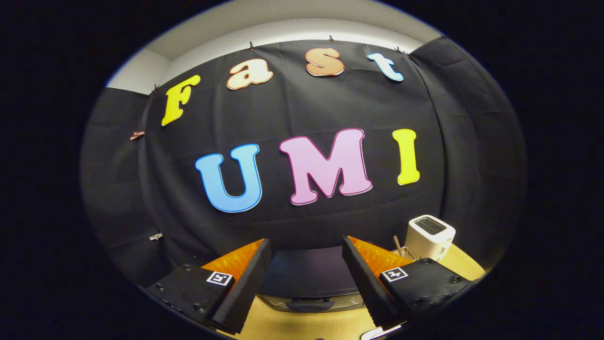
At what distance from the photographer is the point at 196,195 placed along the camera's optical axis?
604 millimetres

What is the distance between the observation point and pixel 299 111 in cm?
57.7

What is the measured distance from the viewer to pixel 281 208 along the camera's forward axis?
620mm

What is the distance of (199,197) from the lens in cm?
60.6

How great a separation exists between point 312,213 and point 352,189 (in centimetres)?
20.5

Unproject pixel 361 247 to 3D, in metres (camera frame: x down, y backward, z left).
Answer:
(0.077, -0.113, -0.049)

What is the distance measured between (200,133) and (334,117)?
62.0 cm

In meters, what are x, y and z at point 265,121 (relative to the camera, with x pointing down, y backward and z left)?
(-0.241, -0.579, 0.169)

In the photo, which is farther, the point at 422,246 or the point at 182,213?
the point at 182,213

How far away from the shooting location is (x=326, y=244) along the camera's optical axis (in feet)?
2.117

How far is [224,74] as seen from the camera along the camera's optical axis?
1.741ft

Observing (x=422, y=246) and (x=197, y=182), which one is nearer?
(x=422, y=246)

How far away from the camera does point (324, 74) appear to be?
1.824ft

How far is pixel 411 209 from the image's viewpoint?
0.638 m

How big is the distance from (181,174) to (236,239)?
0.480 meters

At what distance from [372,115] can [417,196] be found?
52.5cm
